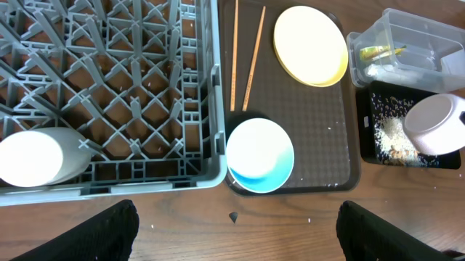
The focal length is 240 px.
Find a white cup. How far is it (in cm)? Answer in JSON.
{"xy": [44, 159], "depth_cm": 23.9}
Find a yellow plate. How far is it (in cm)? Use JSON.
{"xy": [310, 49], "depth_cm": 51.2}
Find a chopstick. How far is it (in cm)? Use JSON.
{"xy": [260, 25], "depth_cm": 48.3}
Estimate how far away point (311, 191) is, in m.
0.450
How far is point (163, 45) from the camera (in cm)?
39.9
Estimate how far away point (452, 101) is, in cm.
40.1
